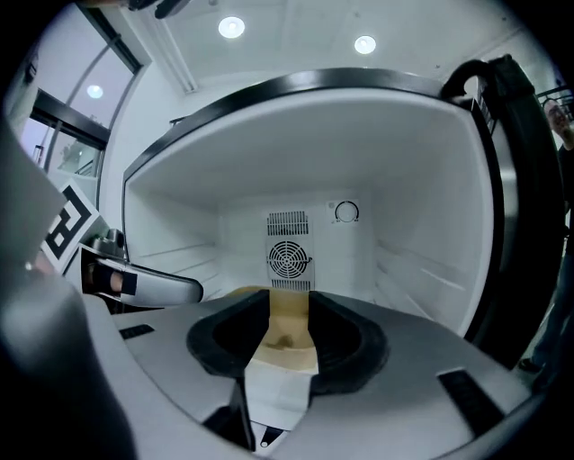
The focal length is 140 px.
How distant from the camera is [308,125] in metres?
0.08

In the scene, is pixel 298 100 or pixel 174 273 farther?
pixel 174 273

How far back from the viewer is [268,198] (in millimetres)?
283

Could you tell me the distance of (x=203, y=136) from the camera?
78 millimetres

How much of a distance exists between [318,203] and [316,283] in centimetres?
16.3

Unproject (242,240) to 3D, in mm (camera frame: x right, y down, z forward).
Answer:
(-104, 25, 310)

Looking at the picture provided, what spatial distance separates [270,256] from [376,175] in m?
0.24

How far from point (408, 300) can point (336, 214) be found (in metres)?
0.18

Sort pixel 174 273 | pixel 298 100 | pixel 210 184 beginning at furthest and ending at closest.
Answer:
pixel 174 273 > pixel 210 184 > pixel 298 100

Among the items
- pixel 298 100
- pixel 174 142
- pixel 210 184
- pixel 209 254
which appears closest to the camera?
pixel 298 100

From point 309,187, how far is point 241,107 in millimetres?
175

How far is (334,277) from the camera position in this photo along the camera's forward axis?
0.866 feet

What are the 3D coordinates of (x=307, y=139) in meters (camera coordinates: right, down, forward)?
(0.015, -0.069, 0.092)

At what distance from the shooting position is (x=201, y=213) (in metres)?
0.27

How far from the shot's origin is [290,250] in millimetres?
271

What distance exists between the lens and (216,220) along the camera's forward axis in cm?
31.3

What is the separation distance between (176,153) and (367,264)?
0.32 meters

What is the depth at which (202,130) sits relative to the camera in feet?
0.25

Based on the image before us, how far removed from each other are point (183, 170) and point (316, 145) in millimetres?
138

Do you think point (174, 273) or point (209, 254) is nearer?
point (174, 273)

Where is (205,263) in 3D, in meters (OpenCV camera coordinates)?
(-0.181, 0.075, 0.276)

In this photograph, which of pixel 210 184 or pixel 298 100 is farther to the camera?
pixel 210 184

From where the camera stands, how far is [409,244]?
0.406 feet
